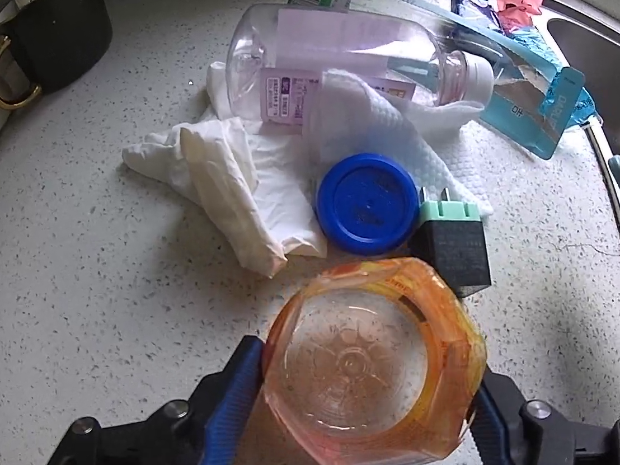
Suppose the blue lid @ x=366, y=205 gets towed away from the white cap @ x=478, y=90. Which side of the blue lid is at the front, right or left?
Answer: left
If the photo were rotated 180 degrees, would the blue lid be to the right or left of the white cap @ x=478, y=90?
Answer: right
